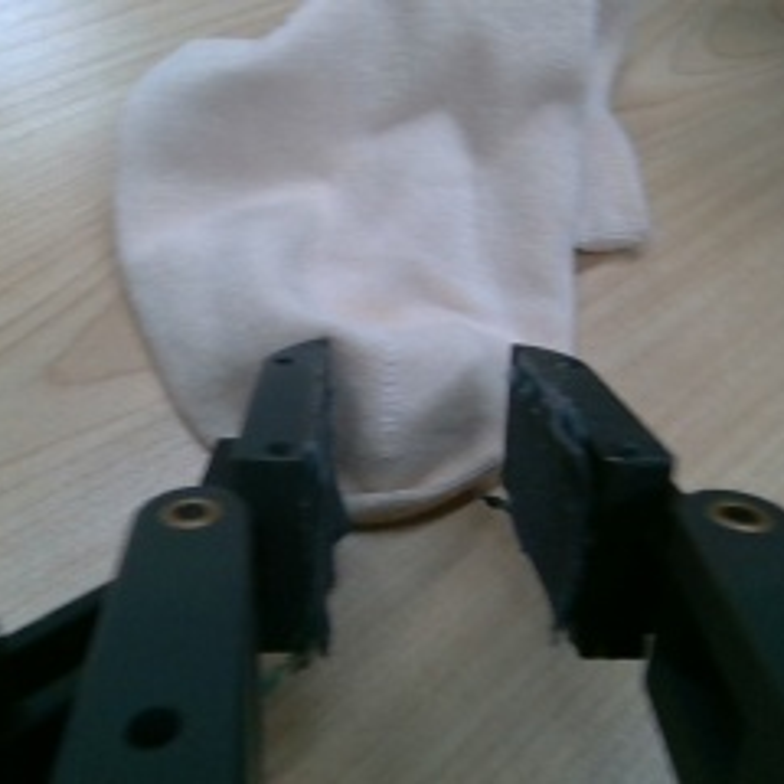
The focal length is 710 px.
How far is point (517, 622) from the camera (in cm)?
10.6
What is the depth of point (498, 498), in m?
0.10
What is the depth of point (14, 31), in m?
0.15
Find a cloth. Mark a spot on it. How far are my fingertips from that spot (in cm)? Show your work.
Where the fingertips would meet: pixel (413, 405), depth ≈ 11.2 cm
Cloth: pixel (377, 158), depth ≈ 13.1 cm
Forward = object depth - fingertip depth = 13.1 - 11.2 = 1.9 cm
Right of the fingertips ≈ -0.5 cm
Down from the fingertips ≈ -4.5 cm
Straight-line distance = sqrt(forward^2 + right^2 + down^2) = sqrt(1.9^2 + (-0.5)^2 + (-4.5)^2) = 4.9 cm
